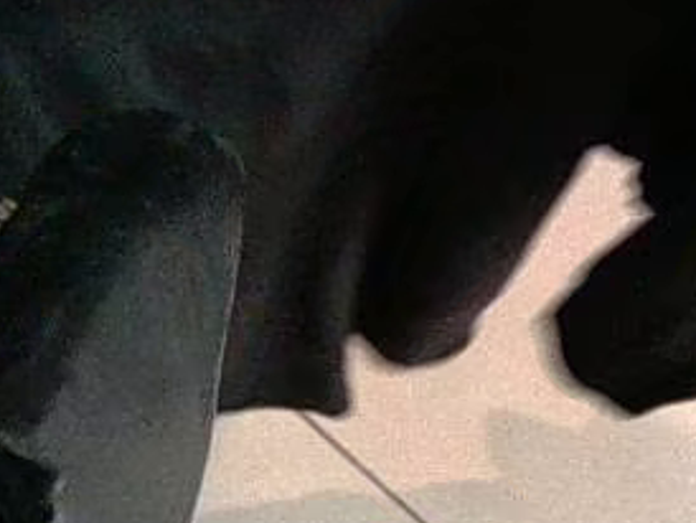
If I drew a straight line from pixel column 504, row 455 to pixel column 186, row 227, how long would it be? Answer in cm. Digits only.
68.7
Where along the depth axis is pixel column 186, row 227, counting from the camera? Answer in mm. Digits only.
86
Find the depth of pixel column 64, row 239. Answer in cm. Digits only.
7.8
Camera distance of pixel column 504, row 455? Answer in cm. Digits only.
74.5
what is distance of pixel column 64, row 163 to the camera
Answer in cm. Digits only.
8.6
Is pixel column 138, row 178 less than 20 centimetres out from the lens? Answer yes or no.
Yes.
